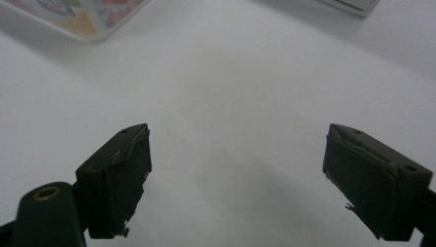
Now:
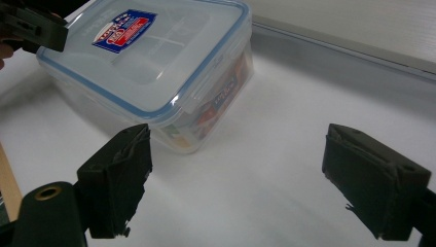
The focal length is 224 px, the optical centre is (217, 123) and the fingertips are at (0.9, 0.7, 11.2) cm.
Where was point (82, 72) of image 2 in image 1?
out of view
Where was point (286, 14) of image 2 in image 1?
out of view
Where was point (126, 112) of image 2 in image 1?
out of view
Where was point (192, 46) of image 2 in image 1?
out of view
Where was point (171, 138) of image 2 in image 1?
[72, 15]
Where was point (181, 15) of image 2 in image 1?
out of view
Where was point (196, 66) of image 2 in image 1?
out of view
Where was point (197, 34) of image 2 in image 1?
out of view
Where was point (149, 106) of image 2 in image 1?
out of view
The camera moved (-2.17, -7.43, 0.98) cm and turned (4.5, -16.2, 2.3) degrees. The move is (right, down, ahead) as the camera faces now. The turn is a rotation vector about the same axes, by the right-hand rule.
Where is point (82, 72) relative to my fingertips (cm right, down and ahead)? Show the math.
Same point in image 1: out of view, so can't triangulate
Depth by eye ~ 18.1 cm
Right of the camera = (x - centre x) * depth / focal length = (82 - 217) * 18.1 / 224 = -10.9 cm
Down from the camera = (y - centre y) * depth / focal length = (72 - 123) * 18.1 / 224 = -4.1 cm
Offset = (right, down, depth) - fingertips = (-10.9, -4.1, 18.1) - (0.9, 0.7, 11.2) = (-11.8, -4.8, 6.9) cm
Between the fingers? no
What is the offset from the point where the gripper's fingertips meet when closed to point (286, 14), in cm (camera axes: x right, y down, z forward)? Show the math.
Same point in image 1: out of view, so can't triangulate
Depth by eye ~ 24.2 cm
Right of the camera = (x - centre x) * depth / focal length = (286 - 217) * 24.2 / 224 = 7.5 cm
Down from the camera = (y - centre y) * depth / focal length = (14 - 123) * 24.2 / 224 = -11.8 cm
Offset = (right, down, depth) - fingertips = (7.5, -11.8, 24.2) - (0.9, 0.7, 11.2) = (6.6, -12.5, 13.0) cm
Between the fingers? no
